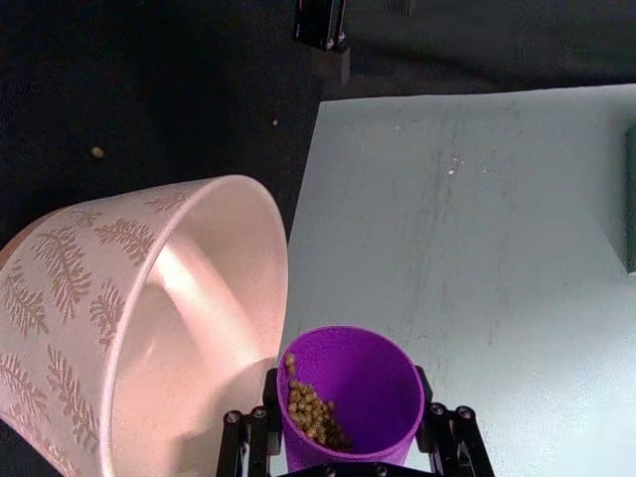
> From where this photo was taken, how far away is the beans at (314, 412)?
16.0 centimetres
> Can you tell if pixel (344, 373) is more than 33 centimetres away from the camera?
no
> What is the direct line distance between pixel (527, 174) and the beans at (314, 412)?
70.4 centimetres
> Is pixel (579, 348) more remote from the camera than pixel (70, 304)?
yes
